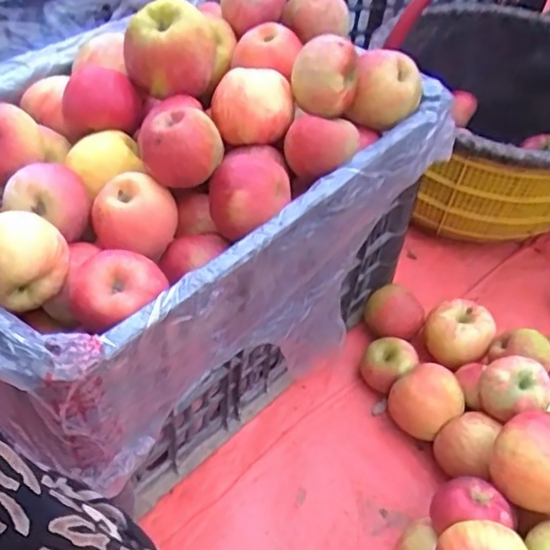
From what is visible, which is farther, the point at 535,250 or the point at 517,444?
the point at 535,250

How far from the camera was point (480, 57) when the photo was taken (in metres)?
1.09

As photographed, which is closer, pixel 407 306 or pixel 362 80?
pixel 362 80

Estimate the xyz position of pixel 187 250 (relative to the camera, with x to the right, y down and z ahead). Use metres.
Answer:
(-0.077, -0.021, 0.535)

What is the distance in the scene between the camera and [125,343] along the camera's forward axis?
42.0cm

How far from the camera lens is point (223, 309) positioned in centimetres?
51.2

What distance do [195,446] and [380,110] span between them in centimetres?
40.2

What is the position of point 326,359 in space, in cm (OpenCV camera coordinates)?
(6.3, 10.5, 76.4)

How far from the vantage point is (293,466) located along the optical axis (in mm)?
680

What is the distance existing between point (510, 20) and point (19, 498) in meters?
0.96

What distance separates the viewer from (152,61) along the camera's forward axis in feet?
1.93

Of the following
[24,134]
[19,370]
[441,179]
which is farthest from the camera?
[441,179]

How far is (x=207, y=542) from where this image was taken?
60.8 centimetres

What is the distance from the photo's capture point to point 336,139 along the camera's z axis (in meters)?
0.57

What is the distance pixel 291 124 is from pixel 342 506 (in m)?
0.39

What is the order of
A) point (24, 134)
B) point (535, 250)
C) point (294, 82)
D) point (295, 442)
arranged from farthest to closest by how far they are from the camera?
1. point (535, 250)
2. point (295, 442)
3. point (294, 82)
4. point (24, 134)

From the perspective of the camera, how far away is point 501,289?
33.85 inches

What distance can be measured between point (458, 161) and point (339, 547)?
489 millimetres

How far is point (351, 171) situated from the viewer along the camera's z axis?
1.855 feet

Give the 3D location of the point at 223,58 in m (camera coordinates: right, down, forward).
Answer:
(-0.056, -0.230, 0.676)

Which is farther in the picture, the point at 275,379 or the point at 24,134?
the point at 275,379

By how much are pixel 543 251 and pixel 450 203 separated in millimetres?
186

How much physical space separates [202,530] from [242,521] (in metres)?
0.04
